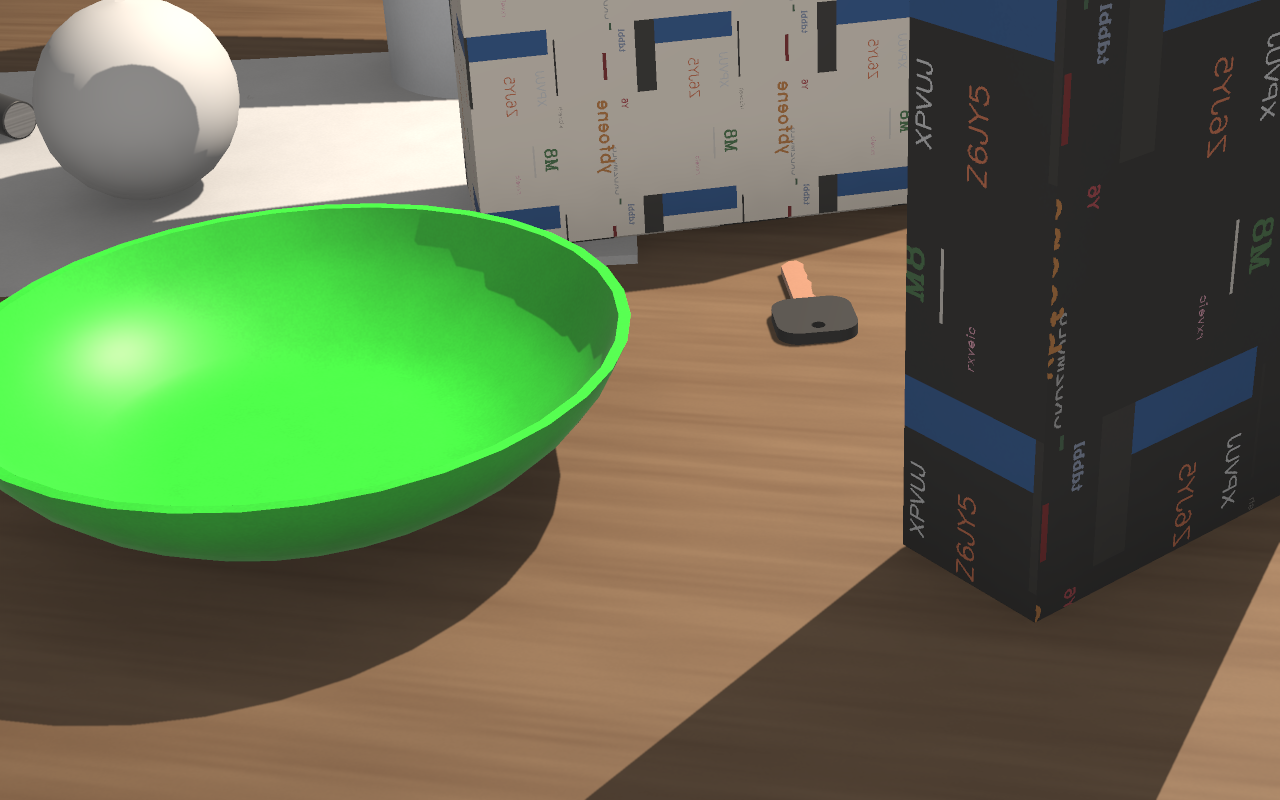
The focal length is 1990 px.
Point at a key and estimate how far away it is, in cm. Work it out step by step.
Location: (811, 312)
Edge pixels: (776, 303), (850, 303)
Apparent span = 850 − 776 = 74 px
Real span ≈ 2.1 cm
Distance = focal length × real span / apparent span = 1990 × 2.1 / 74 = 56.5 cm
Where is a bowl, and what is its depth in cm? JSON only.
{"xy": [299, 377], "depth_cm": 54.5}
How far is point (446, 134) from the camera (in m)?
0.712
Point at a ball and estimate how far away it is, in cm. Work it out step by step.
Location: (136, 98)
Edge pixels: (32, 100), (239, 100)
Apparent span = 239 − 32 = 207 px
Real span ≈ 6.5 cm
Distance = focal length × real span / apparent span = 1990 × 6.5 / 207 = 62.5 cm
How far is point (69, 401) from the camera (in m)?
0.515
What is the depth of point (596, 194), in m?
0.613
